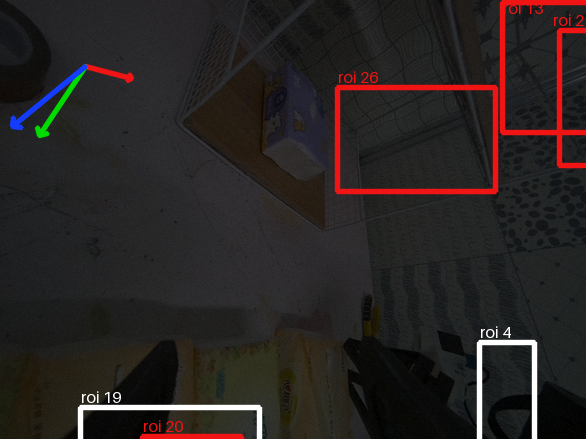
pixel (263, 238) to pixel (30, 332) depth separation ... 7.7 in
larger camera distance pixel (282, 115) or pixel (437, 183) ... pixel (437, 183)
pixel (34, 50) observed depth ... 5.7 in
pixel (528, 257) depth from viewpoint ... 21.2 in
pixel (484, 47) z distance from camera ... 21.2 in
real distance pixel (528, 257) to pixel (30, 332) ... 29.0 in
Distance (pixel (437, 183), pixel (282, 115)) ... 20.9 in
